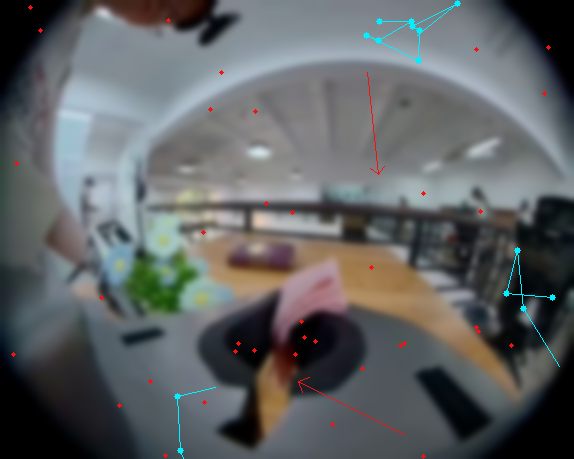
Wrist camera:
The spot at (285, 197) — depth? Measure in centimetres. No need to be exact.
Approximately 605 cm.
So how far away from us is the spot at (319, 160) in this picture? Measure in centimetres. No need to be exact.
Roughly 514 cm from the viewpoint.
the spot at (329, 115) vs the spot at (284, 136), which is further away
The spot at (284, 136) is more distant.
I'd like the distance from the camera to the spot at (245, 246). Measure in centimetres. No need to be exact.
Its depth is about 50 cm.
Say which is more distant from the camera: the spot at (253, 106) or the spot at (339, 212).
The spot at (253, 106).
